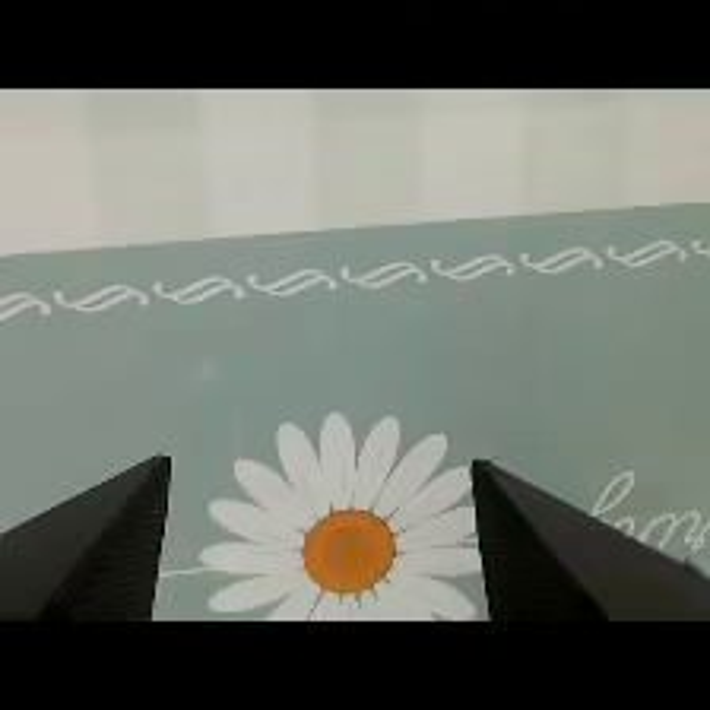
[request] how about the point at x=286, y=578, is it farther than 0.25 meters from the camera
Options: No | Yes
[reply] Yes
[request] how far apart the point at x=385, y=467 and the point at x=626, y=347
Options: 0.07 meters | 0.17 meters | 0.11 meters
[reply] 0.11 meters
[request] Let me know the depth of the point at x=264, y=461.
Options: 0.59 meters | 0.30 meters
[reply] 0.30 meters
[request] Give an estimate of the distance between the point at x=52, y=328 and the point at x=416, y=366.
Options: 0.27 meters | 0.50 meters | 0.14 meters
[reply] 0.14 meters
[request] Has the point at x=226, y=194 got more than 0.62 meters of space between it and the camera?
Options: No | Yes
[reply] No
